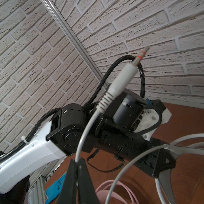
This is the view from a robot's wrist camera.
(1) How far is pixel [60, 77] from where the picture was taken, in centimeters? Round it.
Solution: 67
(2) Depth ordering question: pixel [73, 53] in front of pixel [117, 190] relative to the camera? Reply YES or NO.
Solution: NO
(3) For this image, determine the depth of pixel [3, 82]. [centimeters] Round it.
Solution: 49
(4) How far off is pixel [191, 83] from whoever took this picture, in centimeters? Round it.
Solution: 50
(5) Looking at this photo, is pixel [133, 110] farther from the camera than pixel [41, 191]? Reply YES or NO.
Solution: NO
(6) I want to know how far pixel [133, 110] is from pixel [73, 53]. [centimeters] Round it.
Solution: 63
